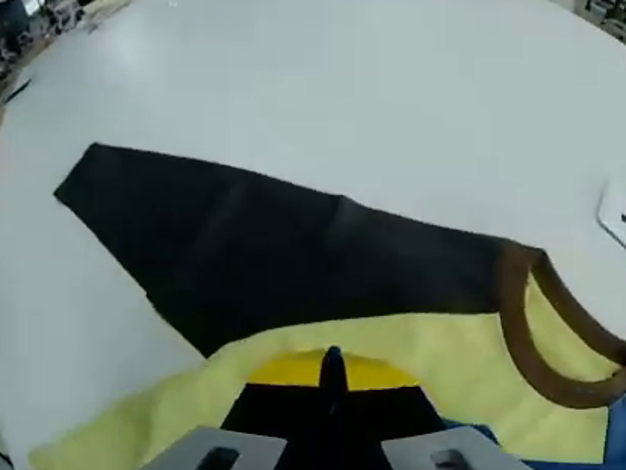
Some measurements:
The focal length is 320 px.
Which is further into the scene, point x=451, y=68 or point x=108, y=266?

point x=451, y=68

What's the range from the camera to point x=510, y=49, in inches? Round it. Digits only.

13

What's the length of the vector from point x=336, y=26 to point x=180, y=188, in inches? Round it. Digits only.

12

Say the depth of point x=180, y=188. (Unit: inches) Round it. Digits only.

10

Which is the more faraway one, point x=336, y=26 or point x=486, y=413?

point x=336, y=26

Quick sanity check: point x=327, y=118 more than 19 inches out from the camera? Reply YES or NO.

NO

